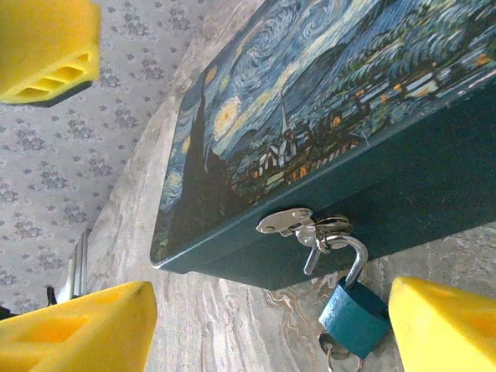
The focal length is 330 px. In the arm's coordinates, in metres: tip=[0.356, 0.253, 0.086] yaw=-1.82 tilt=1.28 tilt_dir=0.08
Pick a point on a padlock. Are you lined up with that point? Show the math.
Padlock: pixel (356, 312)
Where the gripper would land if it went straight down: (374, 325)
Offset right in the picture: about -0.004 m
Offset up in the picture: about 0.005 m
Picture right, in the arm's axes = (cos(yaw), sin(yaw)) = (cos(-1.82), sin(-1.82)) = (-0.247, -0.969)
Picture up, in the arm's axes = (-sin(yaw), cos(yaw)) = (0.969, -0.247)
Move = offset right * picture right + offset up * picture up = -0.004 * (-0.247, -0.969) + 0.005 * (0.969, -0.247) = (0.006, 0.003) m
New position = tip + move = (0.356, 0.253) + (0.006, 0.003) = (0.362, 0.256) m
Distance to move = sqrt(0.006^2 + 0.003^2) = 0.007 m
Lined up (within 0.02 m)? 0.007 < 0.02, so yes
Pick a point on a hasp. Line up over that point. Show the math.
Hasp: pixel (289, 220)
Where the gripper would land if it went straight down: (374, 325)
Offset right in the picture: about 0.005 m, ignoring height (the point only appears left of the landing spot because of the viewpoint)
Offset up in the picture: about 0.023 m
Picture right, in the arm's axes = (cos(yaw), sin(yaw)) = (cos(-1.82), sin(-1.82)) = (-0.247, -0.969)
Picture up, in the arm's axes = (-sin(yaw), cos(yaw)) = (0.969, -0.247)
Move = offset right * picture right + offset up * picture up = 0.005 * (-0.247, -0.969) + 0.023 * (0.969, -0.247) = (0.021, -0.011) m
New position = tip + move = (0.356, 0.253) + (0.021, -0.011) = (0.377, 0.242) m
Distance to move = sqrt(0.021^2 + (-0.011)^2) = 0.024 m
Lined up to begin with (within 0.02 m)? 0.024 >= 0.02, so no
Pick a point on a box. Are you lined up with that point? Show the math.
Box: pixel (352, 45)
Where the gripper would land if it went straight down: (374, 325)
Offset right in the picture: about 0.047 m, ignoring height (the point only appears left of the landing spot because of the viewpoint)
Offset up in the picture: about 0.063 m
Picture right, in the arm's axes = (cos(yaw), sin(yaw)) = (cos(-1.82), sin(-1.82)) = (-0.247, -0.969)
Picture up, in the arm's axes = (-sin(yaw), cos(yaw)) = (0.969, -0.247)
Move = offset right * picture right + offset up * picture up = 0.047 * (-0.247, -0.969) + 0.063 * (0.969, -0.247) = (0.049, -0.061) m
New position = tip + move = (0.356, 0.253) + (0.049, -0.061) = (0.405, 0.192) m
Distance to move = sqrt(0.049^2 + (-0.061)^2) = 0.078 m
Lined up (within 0.02 m)? 0.078 >= 0.02, so no
